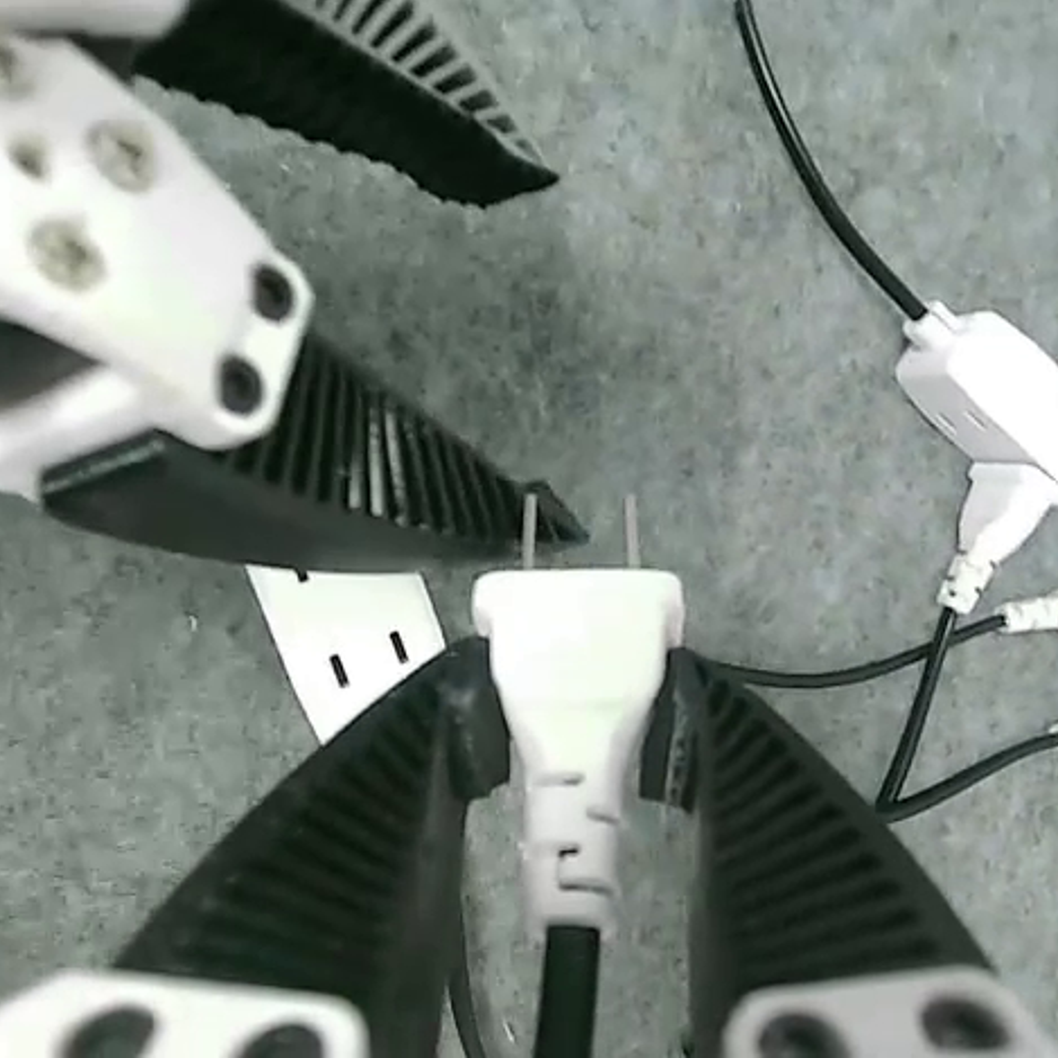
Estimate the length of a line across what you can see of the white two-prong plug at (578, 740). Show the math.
Physical size: about 3.9 cm
Edges: (578, 571), (578, 923)
Apparent size = 923 - 571 = 352 px
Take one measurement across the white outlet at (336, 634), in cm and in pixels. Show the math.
Physical size: about 2.9 cm
Edges: (280, 657), (429, 598)
Apparent size = sqrt((429 - 280)^2 + (657 - 598)^2) = 160 px
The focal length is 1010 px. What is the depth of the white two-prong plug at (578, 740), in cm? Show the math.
Depth = focal length * physical size / apparent size = 1010 * 3.9 / 352 = 11.2 cm
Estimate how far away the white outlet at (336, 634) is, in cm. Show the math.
Depth = focal length * physical size / apparent size = 1010 * 2.9 / 160 = 18.3 cm
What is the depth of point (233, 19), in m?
0.109
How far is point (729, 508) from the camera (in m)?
0.243
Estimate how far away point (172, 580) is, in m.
0.202
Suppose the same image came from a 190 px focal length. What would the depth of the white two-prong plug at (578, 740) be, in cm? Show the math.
Depth = focal length * physical size / apparent size = 190 * 3.9 / 352 = 2.1 cm
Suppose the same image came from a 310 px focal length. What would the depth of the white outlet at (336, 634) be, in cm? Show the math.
Depth = focal length * physical size / apparent size = 310 * 2.9 / 160 = 5.6 cm
